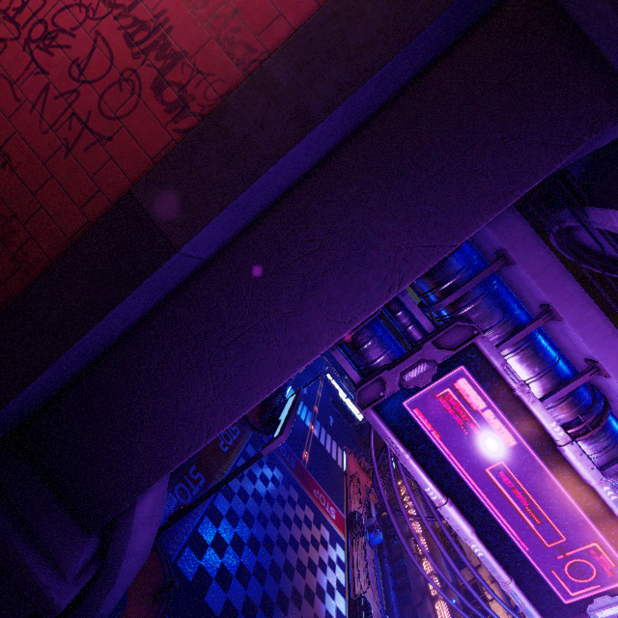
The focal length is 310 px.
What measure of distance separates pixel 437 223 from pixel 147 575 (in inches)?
591

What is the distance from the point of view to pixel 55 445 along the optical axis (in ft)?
21.5

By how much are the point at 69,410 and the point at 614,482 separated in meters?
11.9

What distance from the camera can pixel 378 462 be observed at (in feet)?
30.5

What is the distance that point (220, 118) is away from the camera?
4602 millimetres

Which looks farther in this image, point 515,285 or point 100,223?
point 515,285

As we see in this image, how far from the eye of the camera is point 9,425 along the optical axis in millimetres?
6070

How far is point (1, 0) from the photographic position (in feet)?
17.0

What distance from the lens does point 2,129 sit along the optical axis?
532 cm

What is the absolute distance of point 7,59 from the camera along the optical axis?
5.23 metres

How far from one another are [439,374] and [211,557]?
47.0 ft

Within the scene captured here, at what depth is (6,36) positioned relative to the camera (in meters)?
5.21

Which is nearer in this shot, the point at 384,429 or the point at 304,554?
the point at 384,429

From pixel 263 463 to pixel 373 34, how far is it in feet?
77.8

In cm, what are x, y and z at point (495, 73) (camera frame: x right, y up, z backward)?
(318, 400, -525)

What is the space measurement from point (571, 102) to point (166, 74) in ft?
21.9

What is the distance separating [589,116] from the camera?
16.9ft

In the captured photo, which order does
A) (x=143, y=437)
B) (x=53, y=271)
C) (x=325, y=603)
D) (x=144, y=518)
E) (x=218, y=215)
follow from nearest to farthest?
(x=218, y=215) → (x=53, y=271) → (x=143, y=437) → (x=144, y=518) → (x=325, y=603)

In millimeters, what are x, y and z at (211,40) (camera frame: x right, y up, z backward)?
(-1526, 4229, -4859)

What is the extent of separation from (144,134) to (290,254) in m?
3.06

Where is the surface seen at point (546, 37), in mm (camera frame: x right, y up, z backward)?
(3947, 4526, -5145)

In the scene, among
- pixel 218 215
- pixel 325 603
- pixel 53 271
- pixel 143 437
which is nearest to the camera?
pixel 218 215

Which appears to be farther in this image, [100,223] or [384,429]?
[384,429]
